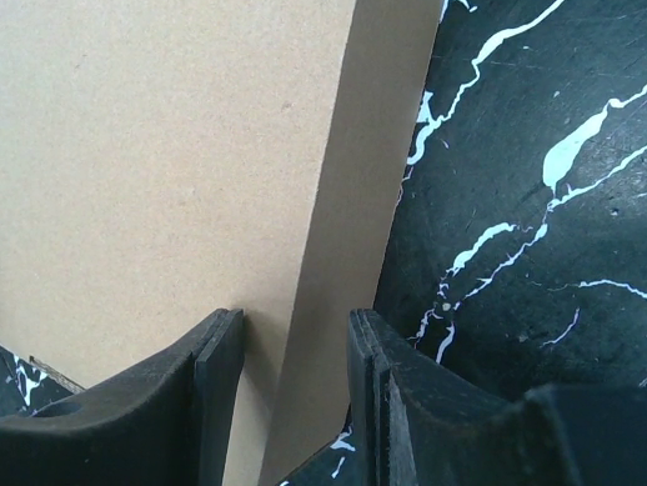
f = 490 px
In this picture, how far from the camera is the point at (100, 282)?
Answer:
17.8 cm
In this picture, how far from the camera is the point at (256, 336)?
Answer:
14.3 cm
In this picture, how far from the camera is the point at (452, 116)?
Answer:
17.4 cm
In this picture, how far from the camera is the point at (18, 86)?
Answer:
19.8 cm
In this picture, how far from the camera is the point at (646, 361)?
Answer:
14.4 cm
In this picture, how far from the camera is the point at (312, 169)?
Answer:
13.4 cm
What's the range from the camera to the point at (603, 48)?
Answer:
14.9 cm
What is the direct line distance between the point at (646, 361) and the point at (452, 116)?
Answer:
9.9 cm
